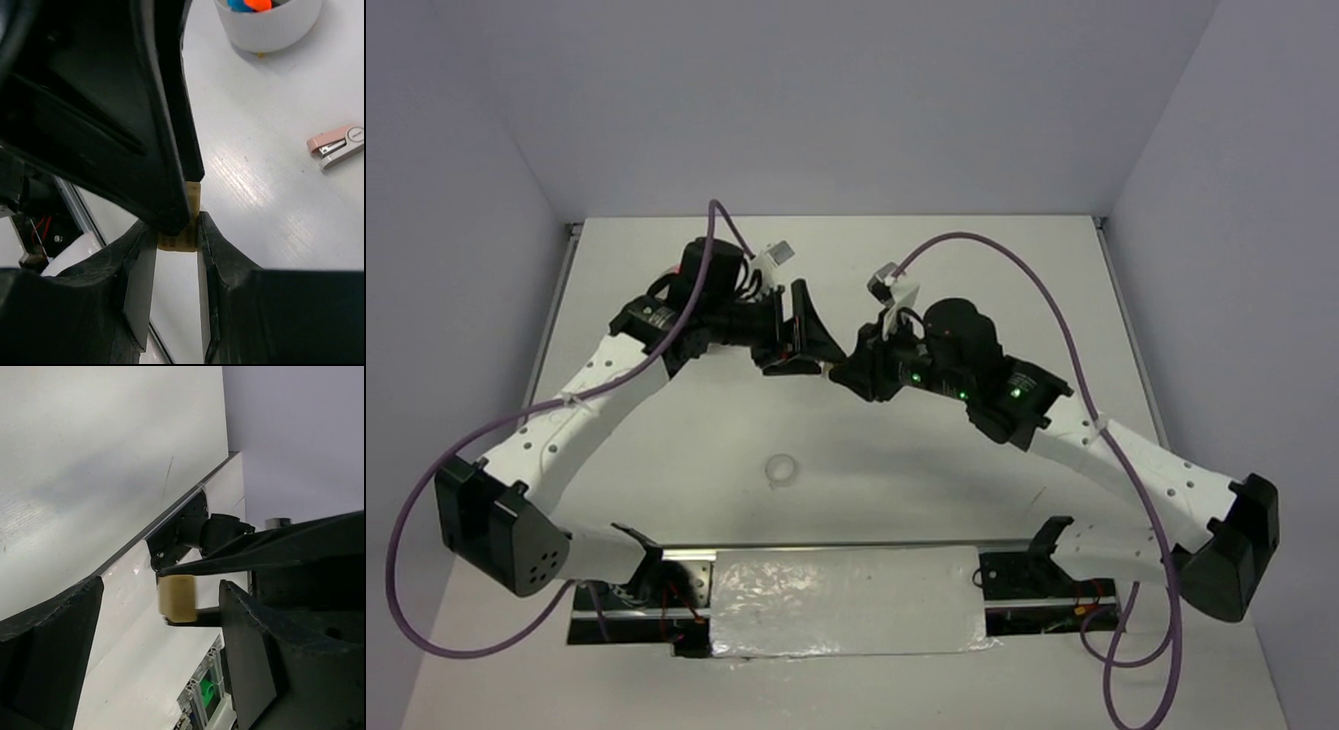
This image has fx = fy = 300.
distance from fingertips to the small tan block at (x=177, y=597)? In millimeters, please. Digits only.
14
